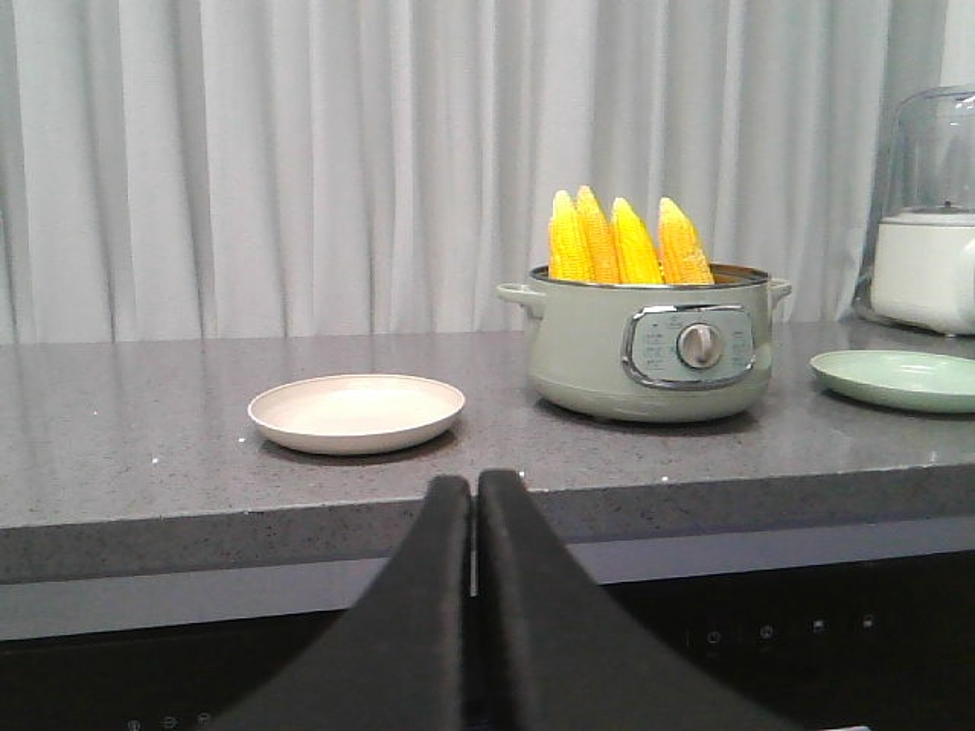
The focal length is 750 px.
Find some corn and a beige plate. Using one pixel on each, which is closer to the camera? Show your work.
Corn: at (626, 239), depth ~ 84.6 cm
Beige plate: at (357, 414), depth ~ 72.5 cm
Depths: 72.5 < 84.6
Closer to the camera: beige plate
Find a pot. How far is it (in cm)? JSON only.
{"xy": [649, 347], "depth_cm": 66.1}
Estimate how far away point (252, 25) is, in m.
1.06
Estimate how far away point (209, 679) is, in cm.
55.9
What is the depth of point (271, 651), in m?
0.56
